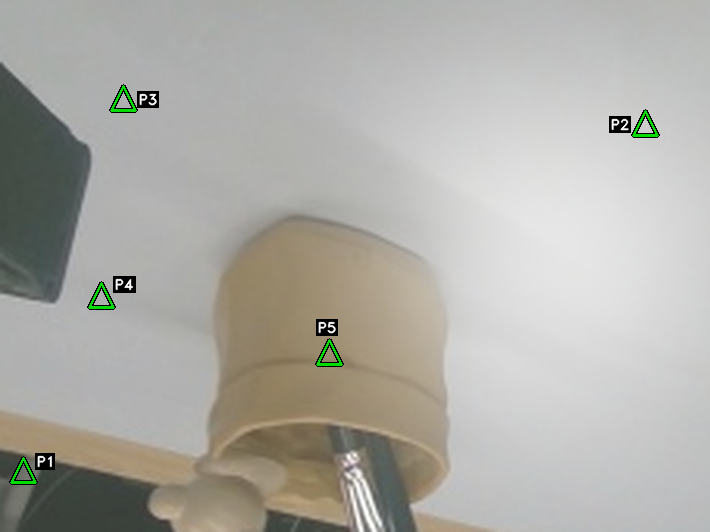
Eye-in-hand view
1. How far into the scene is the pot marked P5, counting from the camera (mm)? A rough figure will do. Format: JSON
{"answer_mm": 208}
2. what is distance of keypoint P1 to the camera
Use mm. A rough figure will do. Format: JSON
{"answer_mm": 1523}
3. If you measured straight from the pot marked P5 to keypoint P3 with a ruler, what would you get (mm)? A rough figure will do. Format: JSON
{"answer_mm": 94}
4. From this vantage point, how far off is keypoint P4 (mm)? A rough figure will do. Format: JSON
{"answer_mm": 287}
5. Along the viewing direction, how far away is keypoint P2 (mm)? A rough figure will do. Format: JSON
{"answer_mm": 201}
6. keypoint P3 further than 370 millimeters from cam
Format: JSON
{"answer": false}
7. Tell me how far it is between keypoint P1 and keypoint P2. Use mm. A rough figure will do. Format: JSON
{"answer_mm": 1597}
